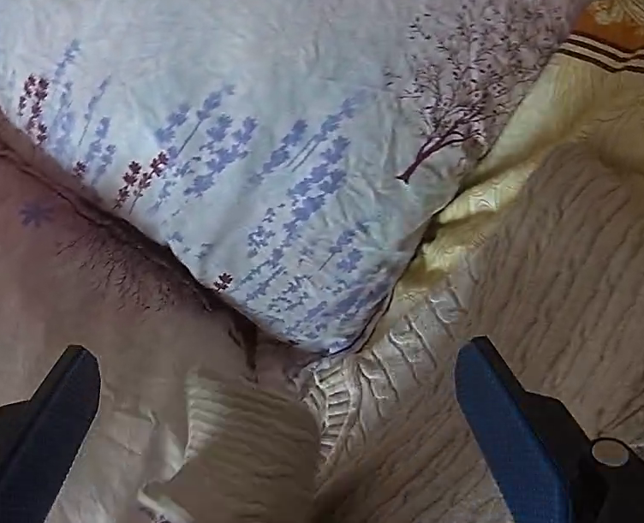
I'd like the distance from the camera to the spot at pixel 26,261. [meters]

about 0.310 m

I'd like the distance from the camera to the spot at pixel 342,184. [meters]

about 0.286 m

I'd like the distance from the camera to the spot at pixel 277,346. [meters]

about 0.392 m

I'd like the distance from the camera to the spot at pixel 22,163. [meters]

about 0.344 m

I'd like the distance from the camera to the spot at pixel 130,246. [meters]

about 0.369 m

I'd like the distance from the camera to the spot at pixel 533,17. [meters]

about 0.249 m

